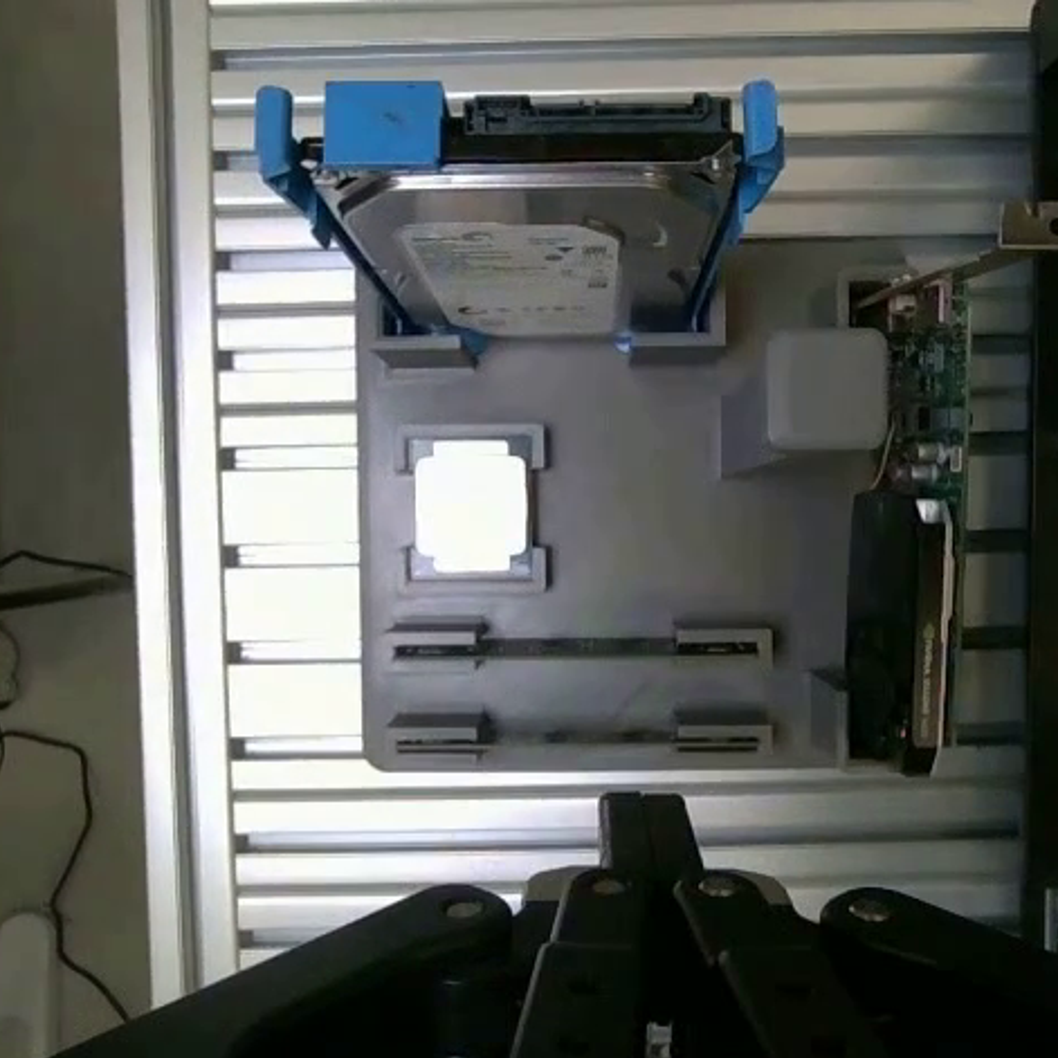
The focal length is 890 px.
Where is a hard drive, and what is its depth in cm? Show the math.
Location: (504, 214)
Edge pixels: (303, 211), (746, 214)
Apparent size = √((746 − 303)² + (214 − 211)²) = 443 px
Actual size ≈ 11.0 cm
Depth = focal length × actual size / apparent size = 890 × 11.0 / 443 = 22.1 cm
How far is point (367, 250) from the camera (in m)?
0.244
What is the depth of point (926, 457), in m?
0.281
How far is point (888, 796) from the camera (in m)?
0.357
